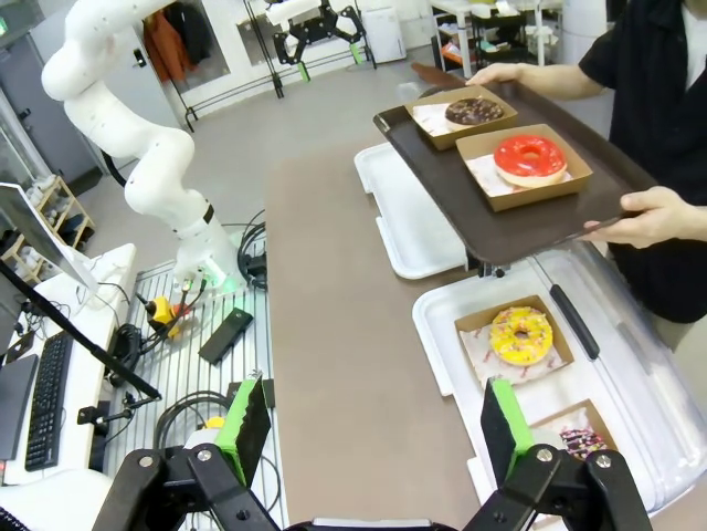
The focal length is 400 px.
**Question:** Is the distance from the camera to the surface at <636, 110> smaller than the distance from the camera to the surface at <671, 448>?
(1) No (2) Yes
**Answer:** (1)

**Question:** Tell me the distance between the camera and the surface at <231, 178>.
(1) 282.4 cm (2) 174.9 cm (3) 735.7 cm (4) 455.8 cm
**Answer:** (1)

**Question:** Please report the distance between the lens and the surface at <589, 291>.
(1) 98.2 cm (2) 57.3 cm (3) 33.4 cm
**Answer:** (2)

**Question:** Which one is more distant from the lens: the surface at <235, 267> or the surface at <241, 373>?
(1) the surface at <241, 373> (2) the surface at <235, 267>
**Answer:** (2)

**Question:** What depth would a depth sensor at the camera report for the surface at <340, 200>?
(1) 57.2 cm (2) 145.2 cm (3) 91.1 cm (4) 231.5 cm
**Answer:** (3)

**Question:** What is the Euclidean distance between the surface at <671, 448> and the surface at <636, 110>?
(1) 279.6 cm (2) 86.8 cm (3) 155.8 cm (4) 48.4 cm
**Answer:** (4)

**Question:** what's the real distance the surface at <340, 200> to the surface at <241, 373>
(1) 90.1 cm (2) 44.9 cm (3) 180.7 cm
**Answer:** (2)

